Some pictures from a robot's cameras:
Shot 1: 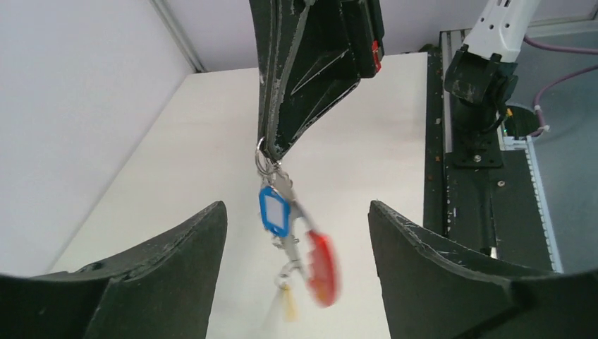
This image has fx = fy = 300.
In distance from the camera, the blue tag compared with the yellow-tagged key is closer.
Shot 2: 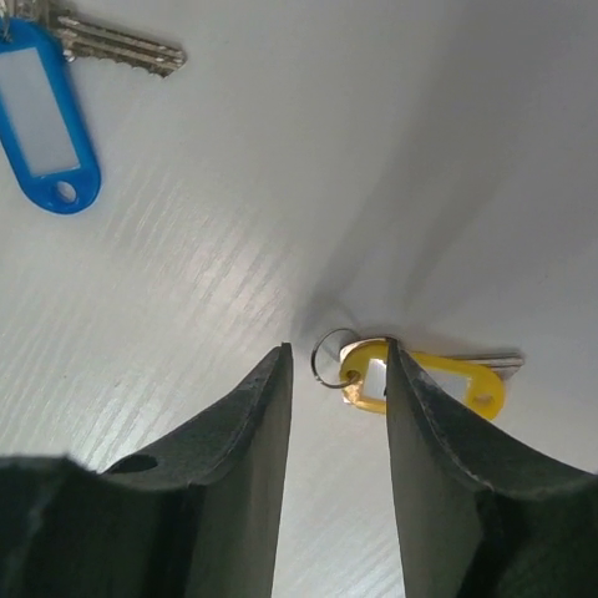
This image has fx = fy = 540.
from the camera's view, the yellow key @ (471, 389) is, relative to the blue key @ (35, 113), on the right.
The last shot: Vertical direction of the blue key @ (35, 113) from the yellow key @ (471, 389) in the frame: up
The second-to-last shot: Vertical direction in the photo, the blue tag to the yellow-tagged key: down.
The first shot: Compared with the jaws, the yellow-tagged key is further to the left in the image.
